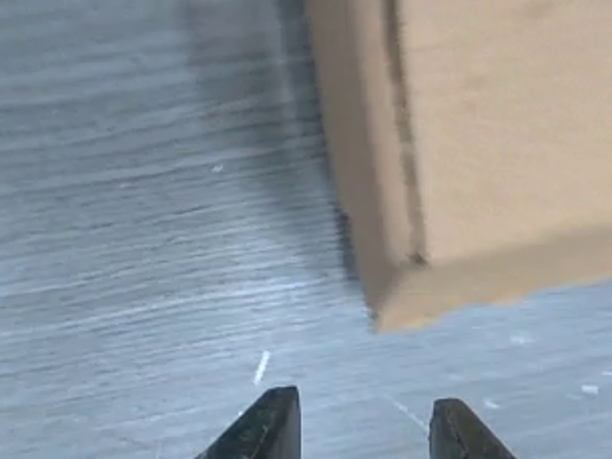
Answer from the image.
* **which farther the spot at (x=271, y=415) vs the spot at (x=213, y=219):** the spot at (x=213, y=219)
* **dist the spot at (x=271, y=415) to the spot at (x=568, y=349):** 13.9 centimetres
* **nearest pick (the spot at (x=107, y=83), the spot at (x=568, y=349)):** the spot at (x=107, y=83)
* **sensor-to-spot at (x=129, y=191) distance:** 19.9 centimetres
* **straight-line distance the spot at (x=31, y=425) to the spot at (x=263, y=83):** 11.0 centimetres
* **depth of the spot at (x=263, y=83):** 19.7 centimetres
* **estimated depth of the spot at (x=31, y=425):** 21.3 centimetres
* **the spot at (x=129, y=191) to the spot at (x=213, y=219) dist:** 2.2 centimetres
